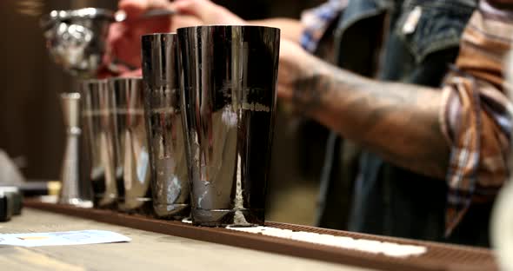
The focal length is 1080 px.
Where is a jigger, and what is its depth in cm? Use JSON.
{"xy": [73, 156], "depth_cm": 111.6}
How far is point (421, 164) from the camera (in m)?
1.230
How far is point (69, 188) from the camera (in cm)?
108.6
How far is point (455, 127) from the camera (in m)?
1.178
